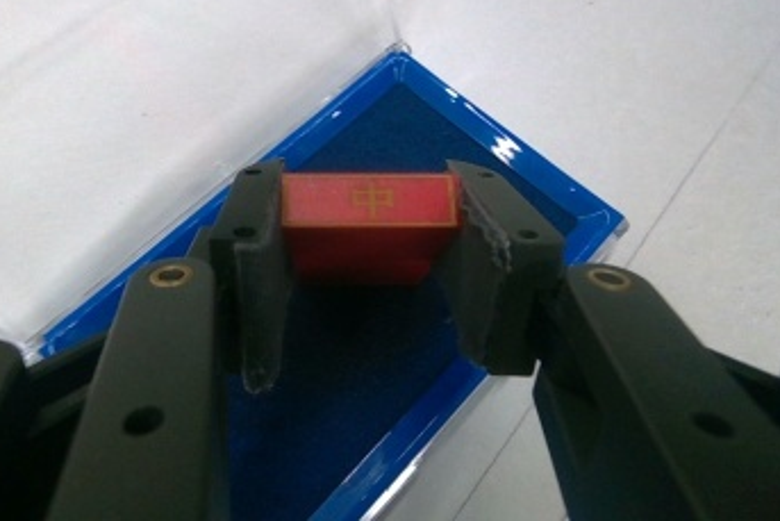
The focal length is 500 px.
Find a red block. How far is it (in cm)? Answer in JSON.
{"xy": [371, 224], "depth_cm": 8.1}
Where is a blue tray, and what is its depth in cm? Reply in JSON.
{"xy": [330, 435], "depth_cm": 11.3}
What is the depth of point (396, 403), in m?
0.116
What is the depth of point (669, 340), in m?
0.061
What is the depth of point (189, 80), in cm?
17.1
